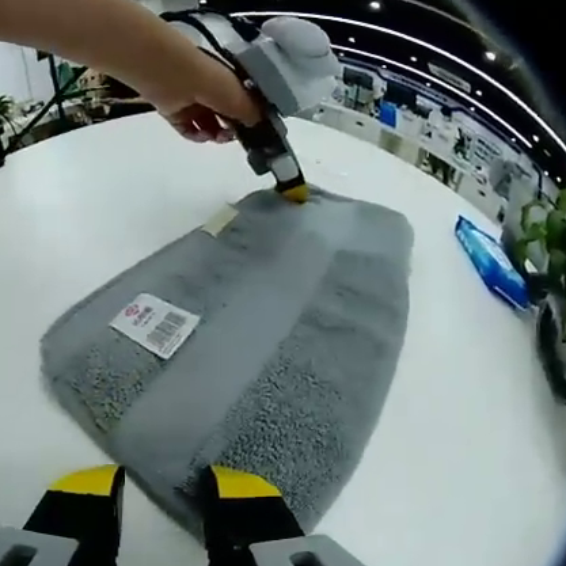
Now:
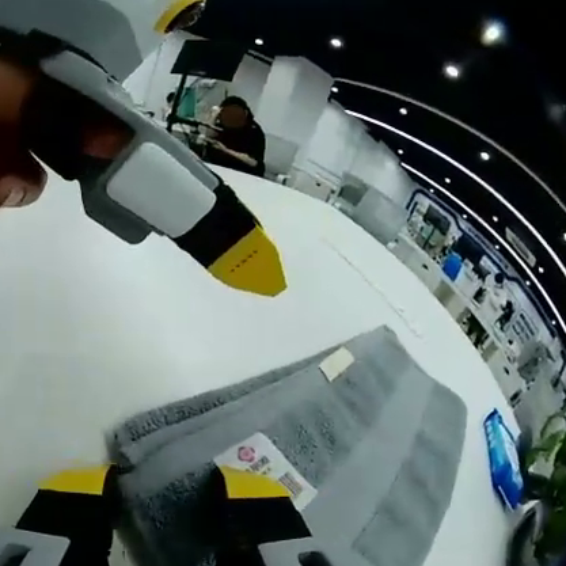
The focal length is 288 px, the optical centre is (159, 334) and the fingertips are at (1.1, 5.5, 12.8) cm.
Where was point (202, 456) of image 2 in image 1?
[98, 325]
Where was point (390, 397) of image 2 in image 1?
[291, 231]
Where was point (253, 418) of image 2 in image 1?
[134, 284]
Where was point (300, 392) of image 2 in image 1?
[181, 254]
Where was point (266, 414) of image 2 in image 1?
[147, 278]
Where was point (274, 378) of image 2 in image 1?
[159, 252]
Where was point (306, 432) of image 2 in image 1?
[189, 279]
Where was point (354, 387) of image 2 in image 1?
[243, 232]
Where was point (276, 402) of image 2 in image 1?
[156, 267]
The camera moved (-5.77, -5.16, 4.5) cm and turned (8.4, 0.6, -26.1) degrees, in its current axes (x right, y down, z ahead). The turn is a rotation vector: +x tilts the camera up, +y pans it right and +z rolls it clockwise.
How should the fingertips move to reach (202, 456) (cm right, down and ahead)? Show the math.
In image 1: (98, 325)
Lens distortion: too large to triangulate
Depth ≈ 11.9 cm
Right of the camera ≈ 1.9 cm
Down from the camera ≈ 5.4 cm
Offset = (right, down, depth) − fingertips = (1.9, 5.4, 11.9) − (1.1, 5.5, 12.8) = (0.8, -0.1, -0.9) cm
Is that point where the fingertips would close? yes
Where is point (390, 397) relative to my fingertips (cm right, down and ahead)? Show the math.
In image 1: (291, 231)
Lens distortion: too large to triangulate
Depth ≈ 17.7 cm
Right of the camera ≈ 19.1 cm
Down from the camera ≈ 5.1 cm
Offset = (right, down, depth) − fingertips = (19.1, 5.1, 17.7) − (1.1, 5.5, 12.8) = (18.0, -0.4, 4.9) cm
Is that point where the fingertips would close? no
